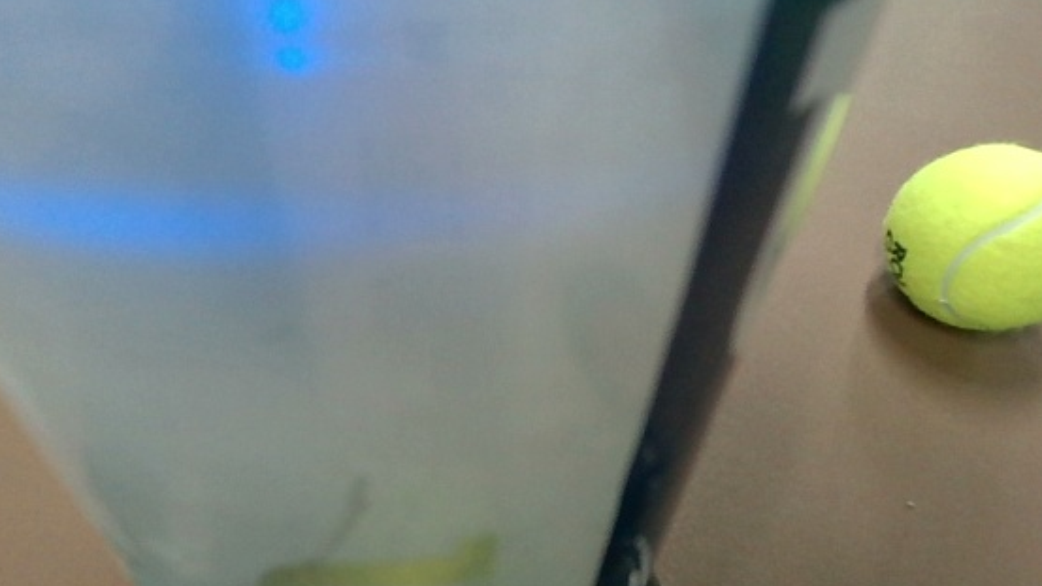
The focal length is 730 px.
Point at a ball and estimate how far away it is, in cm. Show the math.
Position in the image: (978, 221)
Opposite edges: (976, 146), (976, 328)
Apparent size = 328 − 146 = 182 px
True size ≈ 6.7 cm
Depth = focal length × true size ÷ apparent size = 730 × 6.7 ÷ 182 = 26.9 cm
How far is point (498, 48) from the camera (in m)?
0.078
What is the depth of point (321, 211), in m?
0.076
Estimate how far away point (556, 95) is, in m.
0.083
